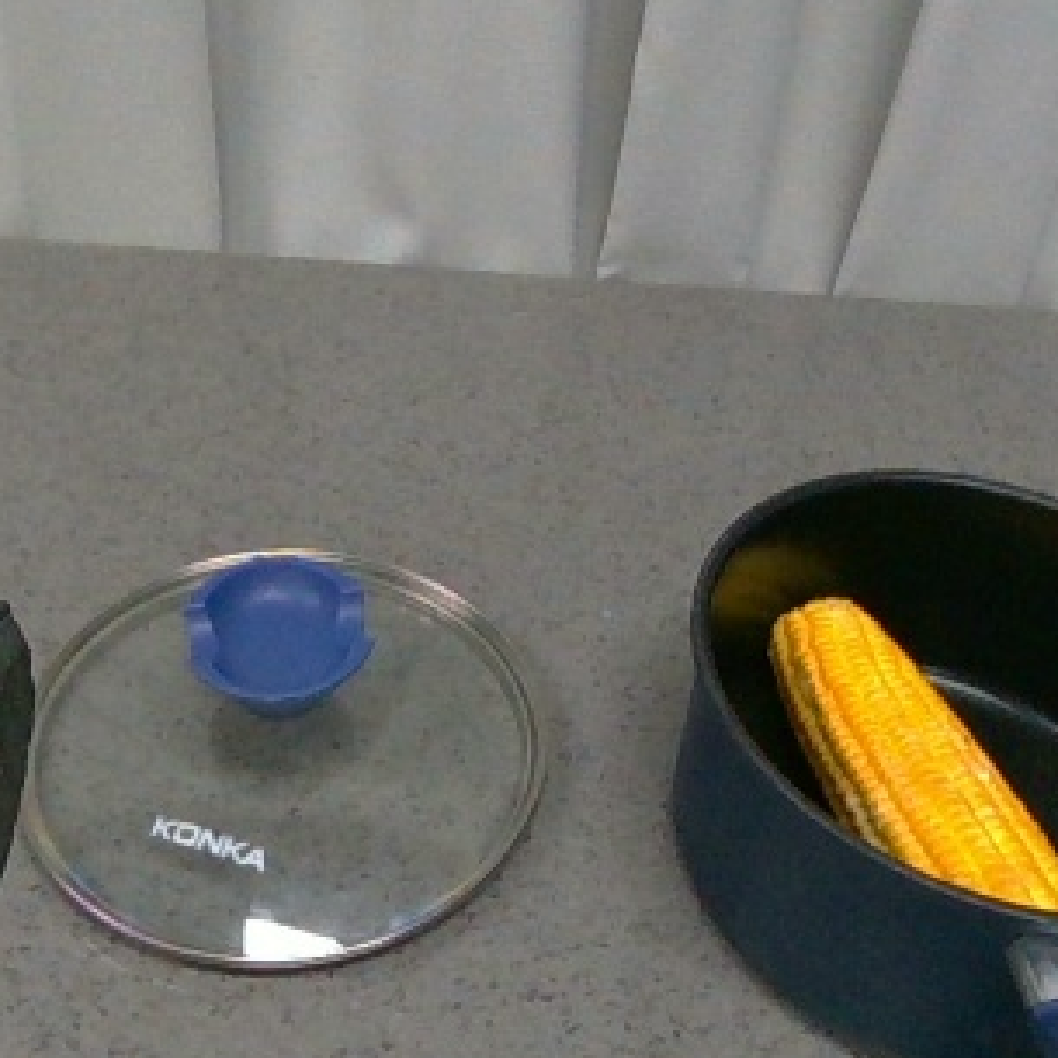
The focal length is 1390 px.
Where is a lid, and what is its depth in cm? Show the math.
Pixel: (289, 744)
Edge pixels: (258, 967), (315, 552)
Span in the image = √((315 - 258)² + (967 - 552)²) = 419 px
Real span ≈ 12.4 cm
Distance = focal length × real span / span in the image = 1390 × 12.4 / 419 = 41.1 cm
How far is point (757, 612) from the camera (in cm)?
44.4
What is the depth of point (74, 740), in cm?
44.4
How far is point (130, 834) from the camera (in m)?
0.415
